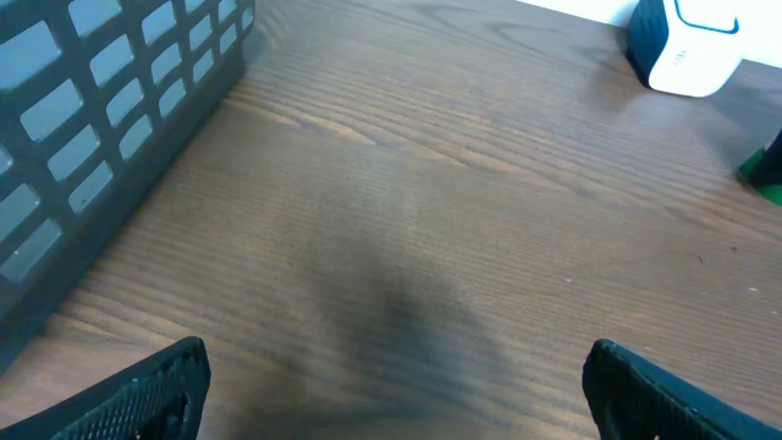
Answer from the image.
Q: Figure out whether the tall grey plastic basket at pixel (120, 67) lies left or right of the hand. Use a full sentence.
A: From the hand's current position, the tall grey plastic basket at pixel (120, 67) is to the left.
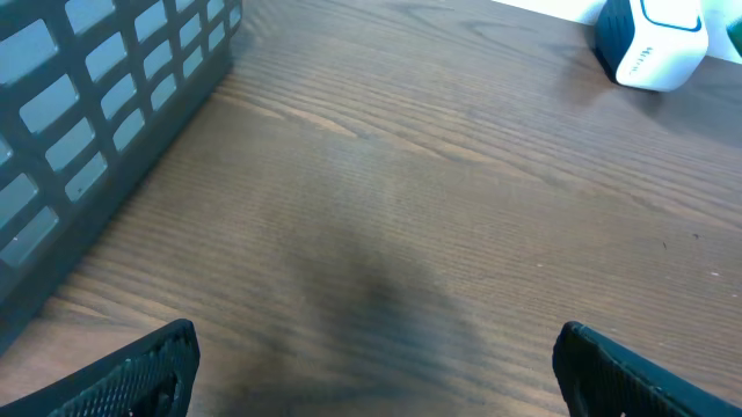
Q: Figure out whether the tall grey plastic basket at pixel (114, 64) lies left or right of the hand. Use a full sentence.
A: From the hand's current position, the tall grey plastic basket at pixel (114, 64) is to the left.
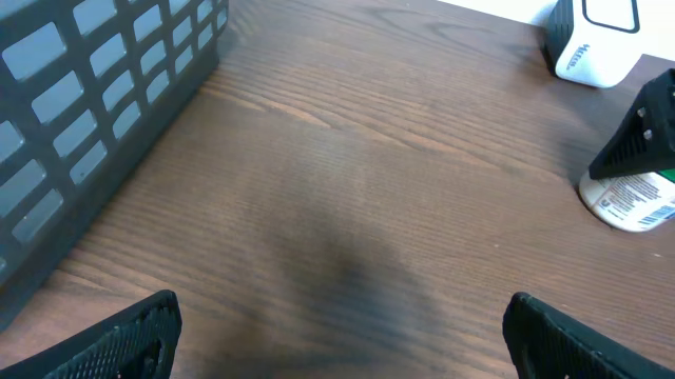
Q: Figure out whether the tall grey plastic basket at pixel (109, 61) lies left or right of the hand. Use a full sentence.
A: From the hand's current position, the tall grey plastic basket at pixel (109, 61) is to the left.
